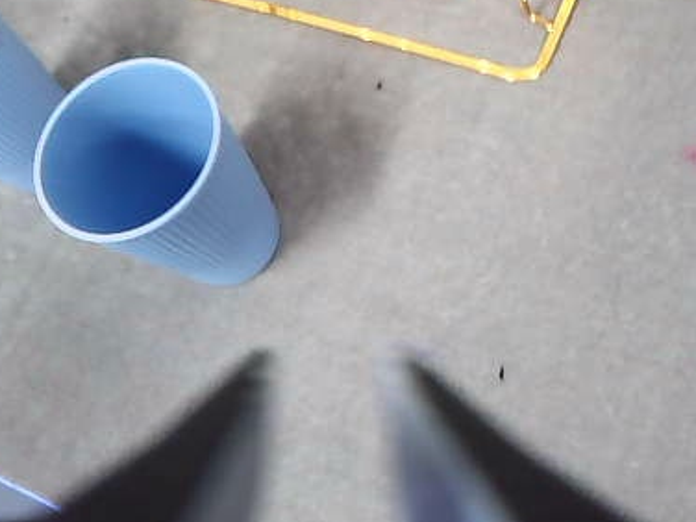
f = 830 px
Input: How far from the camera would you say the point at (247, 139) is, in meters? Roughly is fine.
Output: Looks like 0.45 meters.
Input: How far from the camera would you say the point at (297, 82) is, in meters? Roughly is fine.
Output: Looks like 0.45 meters.
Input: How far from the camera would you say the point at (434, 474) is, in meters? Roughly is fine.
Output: Looks like 0.11 meters.
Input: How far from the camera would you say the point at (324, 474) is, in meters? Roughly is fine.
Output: Looks like 0.38 meters.
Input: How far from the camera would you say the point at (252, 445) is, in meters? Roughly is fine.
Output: Looks like 0.11 meters.
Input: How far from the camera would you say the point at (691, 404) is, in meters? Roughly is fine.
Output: Looks like 0.35 meters.
